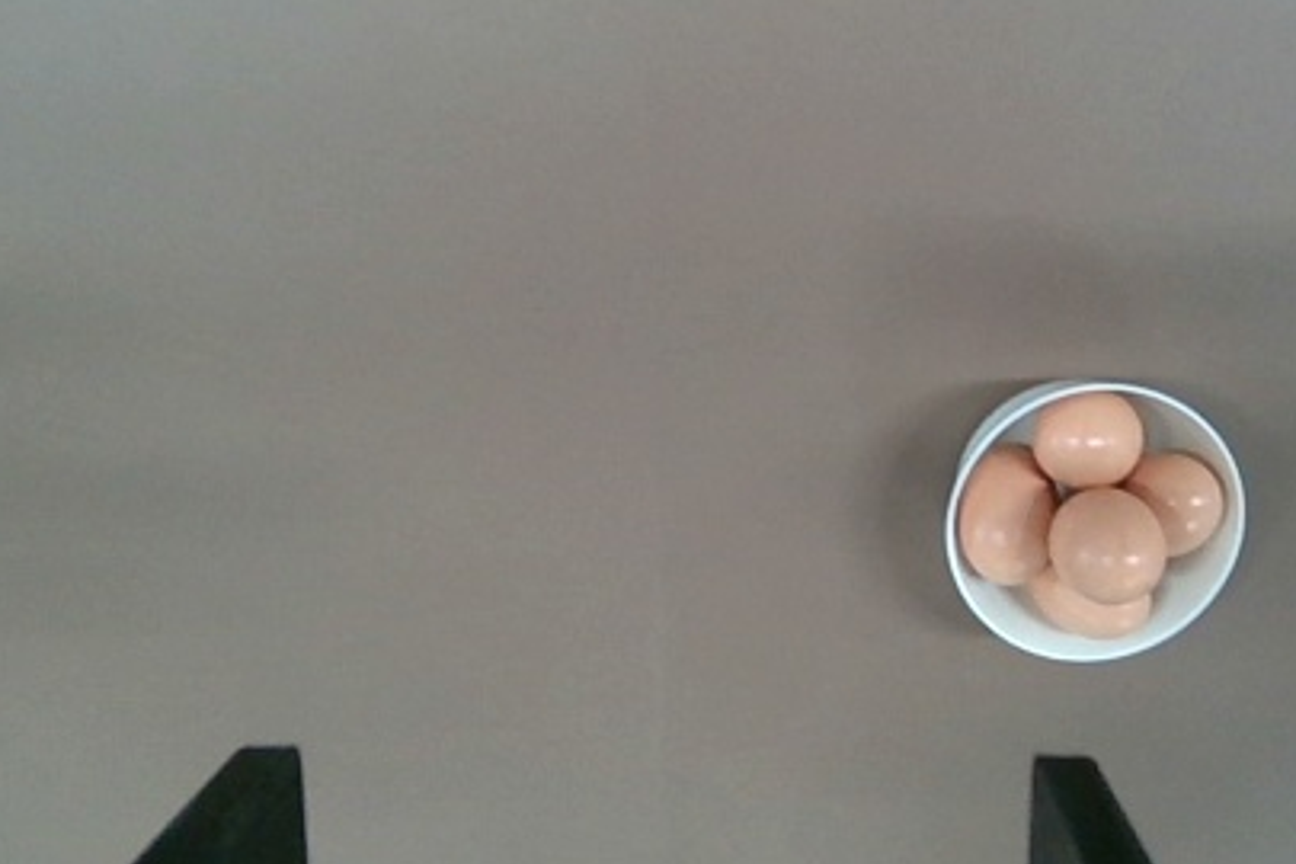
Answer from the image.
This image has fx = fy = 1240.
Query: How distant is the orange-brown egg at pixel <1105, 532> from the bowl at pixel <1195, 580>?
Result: roughly 2.7 inches
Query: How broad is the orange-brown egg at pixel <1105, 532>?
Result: roughly 1.7 inches
